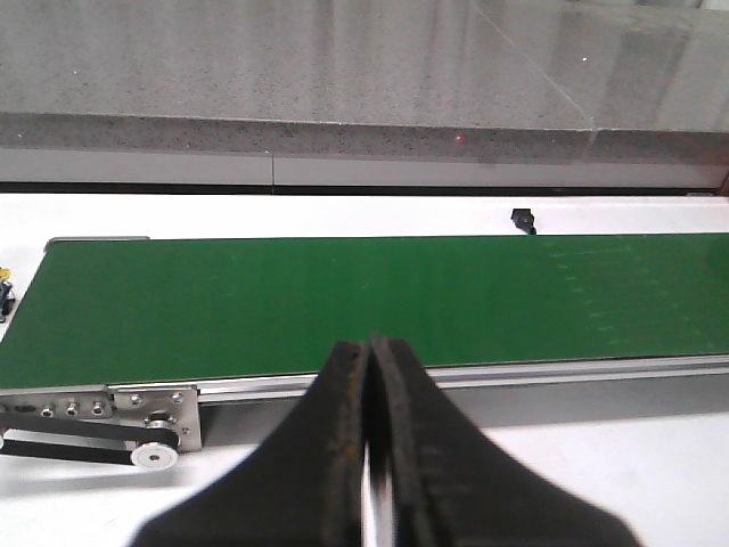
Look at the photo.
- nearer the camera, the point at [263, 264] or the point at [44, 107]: The point at [263, 264]
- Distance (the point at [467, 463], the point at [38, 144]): 645 mm
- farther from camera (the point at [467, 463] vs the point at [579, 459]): The point at [579, 459]
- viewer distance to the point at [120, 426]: 343 mm
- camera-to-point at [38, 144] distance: 592 mm
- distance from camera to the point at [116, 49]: 724 mm
